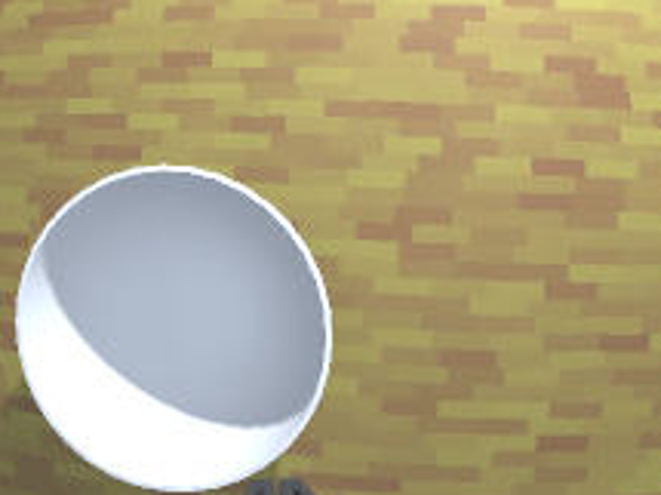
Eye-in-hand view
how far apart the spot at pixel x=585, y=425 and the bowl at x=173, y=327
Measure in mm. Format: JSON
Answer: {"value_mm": 265}
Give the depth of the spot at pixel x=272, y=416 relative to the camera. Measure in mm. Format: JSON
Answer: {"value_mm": 371}
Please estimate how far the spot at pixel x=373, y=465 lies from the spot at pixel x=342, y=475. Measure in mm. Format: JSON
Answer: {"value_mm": 20}
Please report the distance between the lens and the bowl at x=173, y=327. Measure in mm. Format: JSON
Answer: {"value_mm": 408}
